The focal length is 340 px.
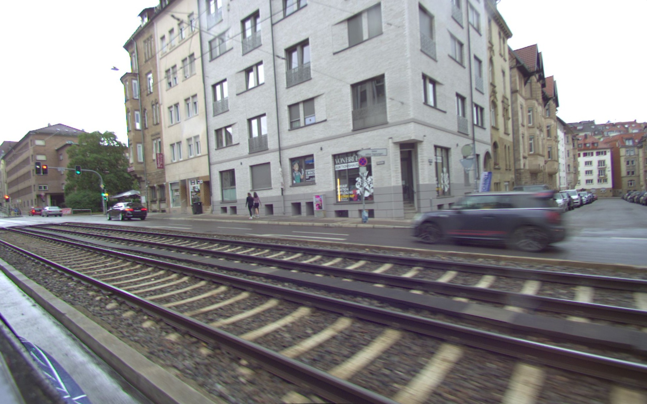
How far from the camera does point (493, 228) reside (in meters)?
8.27

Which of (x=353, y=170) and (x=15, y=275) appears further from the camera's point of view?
(x=353, y=170)

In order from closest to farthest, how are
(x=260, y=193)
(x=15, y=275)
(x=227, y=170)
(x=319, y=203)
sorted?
1. (x=15, y=275)
2. (x=319, y=203)
3. (x=260, y=193)
4. (x=227, y=170)

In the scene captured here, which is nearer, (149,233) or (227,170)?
(149,233)

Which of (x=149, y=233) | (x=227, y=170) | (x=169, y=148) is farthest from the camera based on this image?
(x=169, y=148)

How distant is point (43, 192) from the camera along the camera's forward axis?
77011 mm

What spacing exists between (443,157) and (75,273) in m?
18.3

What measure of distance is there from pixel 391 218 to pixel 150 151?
29202 mm

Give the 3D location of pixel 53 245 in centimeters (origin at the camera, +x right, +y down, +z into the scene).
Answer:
(-1074, 177, 1364)

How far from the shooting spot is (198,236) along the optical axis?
44.9 feet

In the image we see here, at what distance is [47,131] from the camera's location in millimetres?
79701

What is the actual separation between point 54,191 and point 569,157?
120425 millimetres

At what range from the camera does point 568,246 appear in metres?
7.23

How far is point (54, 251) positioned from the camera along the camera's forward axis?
12.1 metres

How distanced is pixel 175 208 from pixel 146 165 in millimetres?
7287

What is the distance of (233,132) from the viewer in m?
26.0

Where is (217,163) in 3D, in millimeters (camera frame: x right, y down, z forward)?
(-8221, -2964, 27443)

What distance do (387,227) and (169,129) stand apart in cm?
2660

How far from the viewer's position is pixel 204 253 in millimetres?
9158

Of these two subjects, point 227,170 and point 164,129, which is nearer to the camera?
point 227,170

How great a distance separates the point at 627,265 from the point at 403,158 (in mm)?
13548

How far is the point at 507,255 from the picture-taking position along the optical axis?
7.52m

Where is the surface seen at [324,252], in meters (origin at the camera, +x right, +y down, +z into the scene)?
(0.15, 1.25, 8.38)
